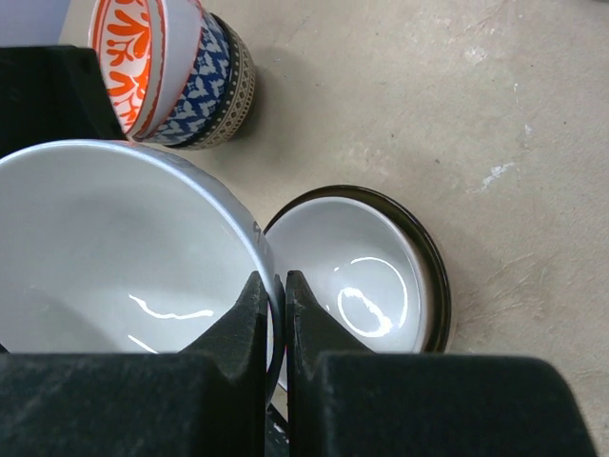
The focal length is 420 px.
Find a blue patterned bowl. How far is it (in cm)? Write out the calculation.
Location: (199, 99)
Edges: (172, 144), (223, 32)
Size in pixels = sqrt((223 - 172)^2 + (144 - 32)^2) = 123 px
True size ≈ 9.0 cm
Depth = focal length * true size / size in pixels = 420 * 9.0 / 123 = 30.7 cm
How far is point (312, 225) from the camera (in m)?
0.25
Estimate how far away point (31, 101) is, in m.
0.18
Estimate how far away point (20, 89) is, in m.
0.18
